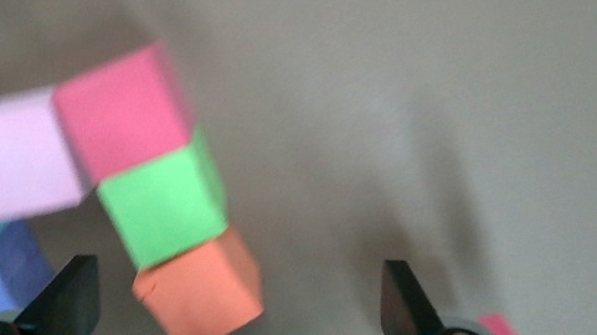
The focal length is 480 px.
- Sweeping a ruler's edge bottom-to-top across the picture, which object does it meet first, the green block @ (164,205) or the orange block @ (202,294)?
- The orange block.
- To push the green block @ (164,205) out of the shot without it ever being centred, should the camera turn right or left?
- Right.
- For a loop over y counting up from 0 in top-left-origin pixel coordinates, which is reached first, the pink block @ (125,114) or the orange block @ (202,294)?
- The pink block.
- If fog creeps into the image from the top edge, which of the green block @ (164,205) or the pink block @ (125,114) is swallowed first?
- The pink block.
